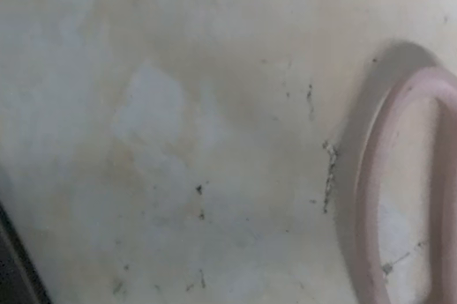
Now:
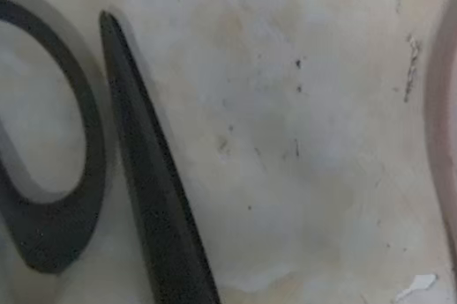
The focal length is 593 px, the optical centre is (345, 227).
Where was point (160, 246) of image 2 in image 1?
out of view
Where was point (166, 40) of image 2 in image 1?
[47, 186]
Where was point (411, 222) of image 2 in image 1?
out of view
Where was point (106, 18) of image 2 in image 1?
out of view
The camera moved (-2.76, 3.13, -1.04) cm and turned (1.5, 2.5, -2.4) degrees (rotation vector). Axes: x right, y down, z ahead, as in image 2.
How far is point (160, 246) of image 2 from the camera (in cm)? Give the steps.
Same point in image 1: out of view, so can't triangulate
Depth ≈ 12.6 cm
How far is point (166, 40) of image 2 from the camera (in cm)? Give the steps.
Same point in image 1: (47, 186)
Lens distortion: small, but non-square pixels can throw off triangulation
Depth ≈ 13.2 cm
